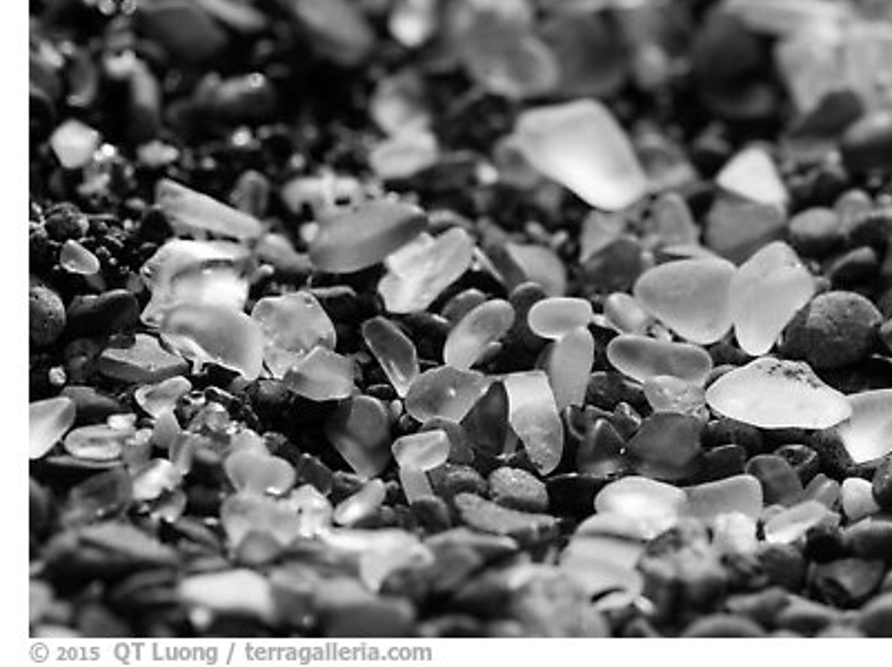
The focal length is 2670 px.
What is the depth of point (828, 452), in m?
0.265
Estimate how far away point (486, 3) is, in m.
0.328
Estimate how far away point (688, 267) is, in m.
0.278
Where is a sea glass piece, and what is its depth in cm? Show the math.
Position in the image: (777, 396)
Edge pixels: (708, 390), (848, 407)
Size in the image = √((848 - 708)² + (407 - 390)²) = 141 px
True size ≈ 1.4 cm
Distance = focal length × true size / size in the image = 2670 × 1.4 / 141 = 26.5 cm
